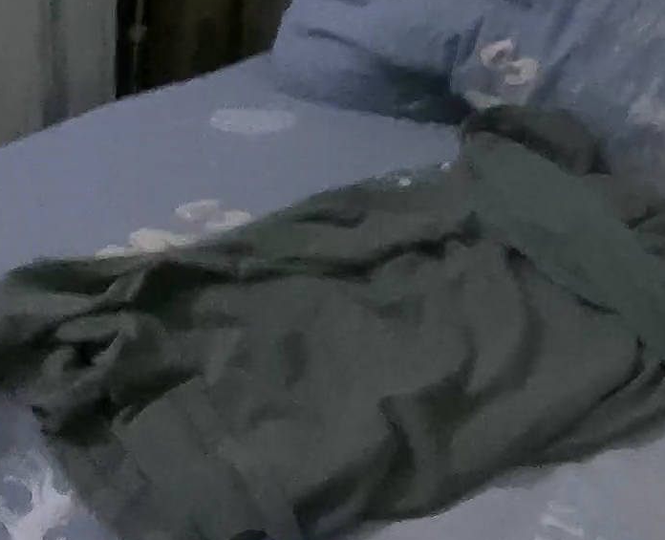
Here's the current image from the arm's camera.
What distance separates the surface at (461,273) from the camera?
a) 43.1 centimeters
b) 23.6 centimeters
a
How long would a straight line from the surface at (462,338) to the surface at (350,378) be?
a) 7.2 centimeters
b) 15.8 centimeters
a
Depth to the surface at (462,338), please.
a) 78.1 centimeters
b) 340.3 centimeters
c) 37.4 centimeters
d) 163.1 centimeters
c
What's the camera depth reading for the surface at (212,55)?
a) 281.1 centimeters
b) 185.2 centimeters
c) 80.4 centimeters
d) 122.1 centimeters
d
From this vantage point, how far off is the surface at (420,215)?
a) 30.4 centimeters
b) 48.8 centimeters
b
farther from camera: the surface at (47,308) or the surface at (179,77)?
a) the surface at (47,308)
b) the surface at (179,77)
b
